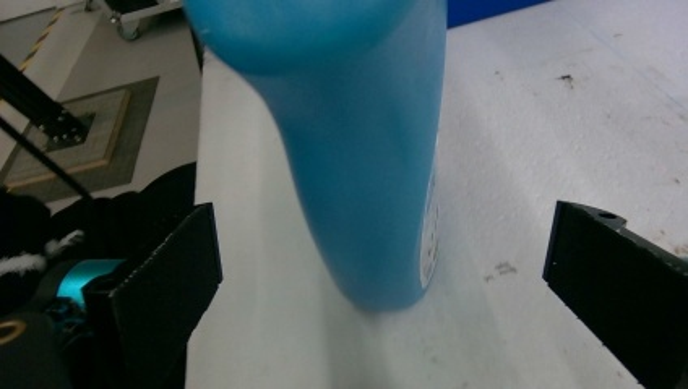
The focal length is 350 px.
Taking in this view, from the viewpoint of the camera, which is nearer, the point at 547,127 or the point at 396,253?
the point at 396,253

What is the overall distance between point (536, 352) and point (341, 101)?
0.14 meters

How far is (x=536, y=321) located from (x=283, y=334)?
11.7 cm

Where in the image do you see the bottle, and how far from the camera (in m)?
[365, 162], 0.095 m

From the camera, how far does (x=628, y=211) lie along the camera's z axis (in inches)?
6.85

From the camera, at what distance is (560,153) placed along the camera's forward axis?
200mm

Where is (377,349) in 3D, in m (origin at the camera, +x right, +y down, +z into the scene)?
(0.015, 0.072, 0.162)

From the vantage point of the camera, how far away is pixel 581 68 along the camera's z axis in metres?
0.23

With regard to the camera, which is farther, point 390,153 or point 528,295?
point 528,295

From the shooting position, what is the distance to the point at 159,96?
146.8cm

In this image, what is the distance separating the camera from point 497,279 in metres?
0.17

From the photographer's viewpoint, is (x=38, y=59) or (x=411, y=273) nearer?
(x=411, y=273)

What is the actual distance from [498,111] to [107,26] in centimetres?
240.1

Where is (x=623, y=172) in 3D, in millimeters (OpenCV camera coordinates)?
(149, -11, 186)

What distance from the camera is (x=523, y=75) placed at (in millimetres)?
239

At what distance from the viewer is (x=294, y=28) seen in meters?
0.07

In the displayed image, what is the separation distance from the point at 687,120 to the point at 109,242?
0.42 metres

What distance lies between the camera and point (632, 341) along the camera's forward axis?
73 mm
